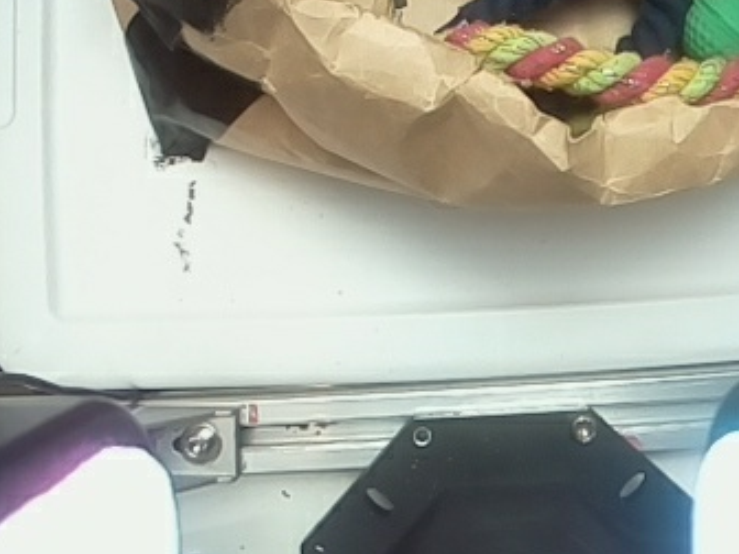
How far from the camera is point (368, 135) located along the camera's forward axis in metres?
0.197

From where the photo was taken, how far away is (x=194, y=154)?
1.005 ft

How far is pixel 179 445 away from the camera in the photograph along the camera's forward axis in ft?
1.072

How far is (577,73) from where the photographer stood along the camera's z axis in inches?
8.86

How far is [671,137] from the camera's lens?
0.612 feet

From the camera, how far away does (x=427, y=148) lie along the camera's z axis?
19.4 centimetres

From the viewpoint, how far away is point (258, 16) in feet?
0.591

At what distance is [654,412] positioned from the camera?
305 mm
